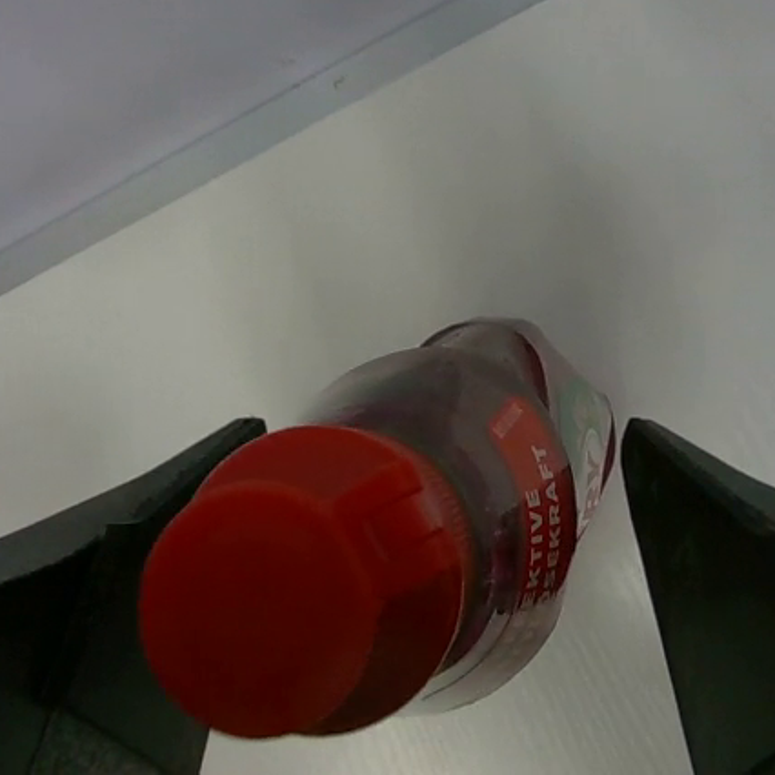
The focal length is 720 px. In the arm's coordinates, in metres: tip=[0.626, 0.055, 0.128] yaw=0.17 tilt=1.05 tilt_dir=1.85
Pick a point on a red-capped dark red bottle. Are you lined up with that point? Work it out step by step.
Red-capped dark red bottle: pixel (490, 503)
Where the gripper would land if lowered vertically: (440, 439)
Offset right in the image ≈ 0.019 m
Offset up in the image ≈ -0.009 m
Image right, in the arm's axes = (cos(yaw), sin(yaw)) = (cos(0.17), sin(0.17)) = (0.986, 0.169)
Image up, in the arm's axes = (-sin(yaw), cos(yaw)) = (-0.169, 0.986)
Move = offset right * image right + offset up * image up = 0.019 * (0.986, 0.169) + (-0.009) * (-0.169, 0.986) = (0.020, -0.006) m
Goal = tip + move = (0.626, 0.055) + (0.020, -0.006) = (0.646, 0.049) m
Distance to move = sqrt(0.020^2 + (-0.006)^2) = 0.021 m
Lined up (within 0.02 m)? 0.021 >= 0.02, so no
